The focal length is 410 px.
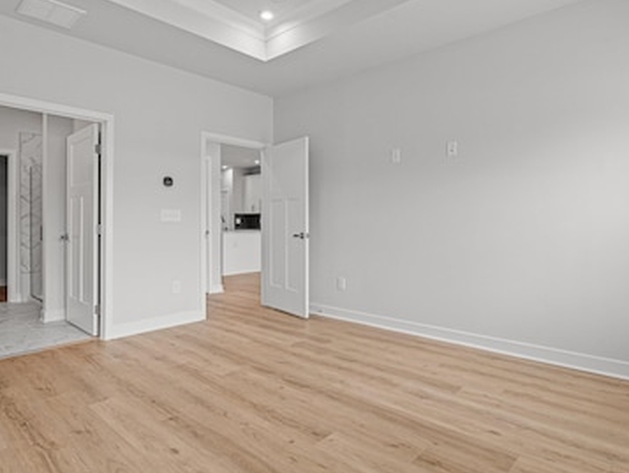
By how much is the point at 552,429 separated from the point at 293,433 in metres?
1.33

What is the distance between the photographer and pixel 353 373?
2893 millimetres

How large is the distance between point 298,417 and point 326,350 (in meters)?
1.18

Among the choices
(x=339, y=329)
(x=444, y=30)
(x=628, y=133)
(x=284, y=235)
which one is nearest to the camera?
(x=628, y=133)

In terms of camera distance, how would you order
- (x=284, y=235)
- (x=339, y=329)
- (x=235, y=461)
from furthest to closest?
(x=284, y=235)
(x=339, y=329)
(x=235, y=461)

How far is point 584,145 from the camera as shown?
9.30 feet

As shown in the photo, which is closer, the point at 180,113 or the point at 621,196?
the point at 621,196

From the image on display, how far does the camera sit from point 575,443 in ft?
6.38

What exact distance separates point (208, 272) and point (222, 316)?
1.80 meters

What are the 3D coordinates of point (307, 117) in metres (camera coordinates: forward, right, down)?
(4.81, -0.07, -1.41)

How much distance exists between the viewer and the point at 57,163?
478cm

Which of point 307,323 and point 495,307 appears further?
point 307,323

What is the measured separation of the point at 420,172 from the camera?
3772mm

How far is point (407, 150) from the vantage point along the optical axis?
3.87 metres

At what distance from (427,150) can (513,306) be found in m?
1.54

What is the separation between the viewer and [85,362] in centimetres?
317

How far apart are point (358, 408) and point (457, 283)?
5.40 feet

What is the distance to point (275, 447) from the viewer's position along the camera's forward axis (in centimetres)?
196

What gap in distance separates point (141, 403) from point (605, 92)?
11.9ft

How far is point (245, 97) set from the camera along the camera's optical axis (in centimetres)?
487

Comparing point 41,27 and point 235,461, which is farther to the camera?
point 41,27

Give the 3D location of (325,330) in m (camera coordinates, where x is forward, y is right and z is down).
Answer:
(4.02, 0.11, 0.93)

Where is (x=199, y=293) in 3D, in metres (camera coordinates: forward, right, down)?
(4.45, -1.23, 0.62)
